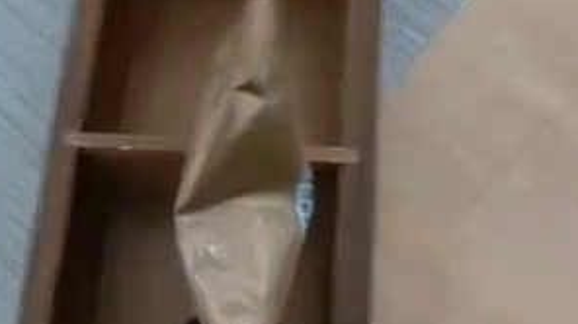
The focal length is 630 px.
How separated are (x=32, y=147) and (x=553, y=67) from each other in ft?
0.532

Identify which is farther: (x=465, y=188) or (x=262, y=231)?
(x=465, y=188)

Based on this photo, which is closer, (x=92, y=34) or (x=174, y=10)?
(x=92, y=34)

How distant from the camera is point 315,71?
202mm

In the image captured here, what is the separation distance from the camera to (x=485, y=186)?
7.70 inches

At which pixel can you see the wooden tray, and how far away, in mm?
(51, 241), 153 mm

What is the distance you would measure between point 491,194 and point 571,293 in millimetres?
34

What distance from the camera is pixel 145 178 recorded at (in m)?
0.178

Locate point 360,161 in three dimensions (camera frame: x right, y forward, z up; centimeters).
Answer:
(1.7, 16.3, 0.0)

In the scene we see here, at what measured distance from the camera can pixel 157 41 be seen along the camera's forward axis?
0.205m

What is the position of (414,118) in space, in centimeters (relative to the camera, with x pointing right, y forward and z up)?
(3.6, 20.3, 1.3)

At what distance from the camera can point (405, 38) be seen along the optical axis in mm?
213

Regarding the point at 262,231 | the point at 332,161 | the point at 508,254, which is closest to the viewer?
the point at 262,231

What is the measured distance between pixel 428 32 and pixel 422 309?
0.087 meters

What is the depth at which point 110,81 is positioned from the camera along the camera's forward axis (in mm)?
184

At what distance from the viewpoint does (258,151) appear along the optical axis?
89 mm

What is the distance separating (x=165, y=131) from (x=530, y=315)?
0.115 m

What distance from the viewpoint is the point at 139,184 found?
0.181 meters
